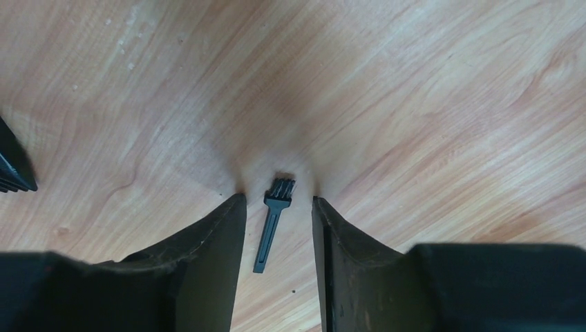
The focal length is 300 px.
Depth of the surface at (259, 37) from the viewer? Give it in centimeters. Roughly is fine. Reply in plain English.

Depth: 10 cm.

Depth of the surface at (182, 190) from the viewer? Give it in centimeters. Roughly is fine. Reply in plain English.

Depth: 15 cm.

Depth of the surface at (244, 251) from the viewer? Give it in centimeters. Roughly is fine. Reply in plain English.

Depth: 18 cm.

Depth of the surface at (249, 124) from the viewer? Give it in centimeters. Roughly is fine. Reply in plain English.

Depth: 12 cm.

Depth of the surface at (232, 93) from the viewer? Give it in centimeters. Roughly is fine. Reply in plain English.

Depth: 11 cm.

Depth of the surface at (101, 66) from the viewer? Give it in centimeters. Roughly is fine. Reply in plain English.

Depth: 11 cm.

